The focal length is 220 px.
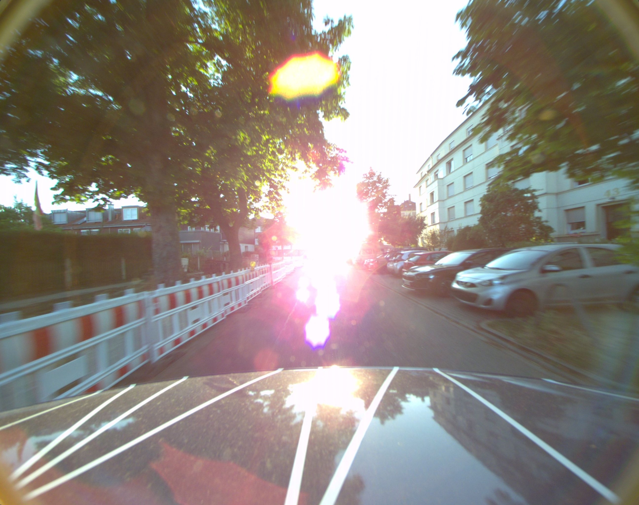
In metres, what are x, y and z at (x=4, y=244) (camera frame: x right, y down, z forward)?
(-9.67, -0.31, 6.87)

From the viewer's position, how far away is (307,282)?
1287 centimetres

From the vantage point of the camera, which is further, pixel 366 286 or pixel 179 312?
pixel 366 286

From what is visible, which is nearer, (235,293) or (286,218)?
(235,293)

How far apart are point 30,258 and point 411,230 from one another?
31722 millimetres

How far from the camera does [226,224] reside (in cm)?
1240

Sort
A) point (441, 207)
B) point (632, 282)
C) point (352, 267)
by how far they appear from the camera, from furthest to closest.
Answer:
point (441, 207), point (352, 267), point (632, 282)

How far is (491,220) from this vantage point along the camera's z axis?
15.8 m

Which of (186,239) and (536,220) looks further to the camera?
(186,239)

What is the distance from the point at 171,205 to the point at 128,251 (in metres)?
7.25

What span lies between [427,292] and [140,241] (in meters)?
13.8

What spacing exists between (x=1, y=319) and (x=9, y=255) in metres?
3.67

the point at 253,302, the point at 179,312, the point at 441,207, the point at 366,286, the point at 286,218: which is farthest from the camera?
the point at 441,207

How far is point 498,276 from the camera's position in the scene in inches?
209

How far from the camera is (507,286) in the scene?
15.4ft

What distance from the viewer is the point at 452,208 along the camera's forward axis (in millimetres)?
28893

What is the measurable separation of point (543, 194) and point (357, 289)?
16.7m

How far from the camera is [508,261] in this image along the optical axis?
5.88m

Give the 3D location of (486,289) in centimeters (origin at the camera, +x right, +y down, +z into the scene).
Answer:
(367, 76, 495)

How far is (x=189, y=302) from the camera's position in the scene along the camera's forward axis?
4139 millimetres

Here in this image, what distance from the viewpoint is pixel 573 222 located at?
15.1 m

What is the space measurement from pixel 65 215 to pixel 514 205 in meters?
51.9

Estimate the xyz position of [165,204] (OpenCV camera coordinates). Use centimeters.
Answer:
(-437, -142, 632)
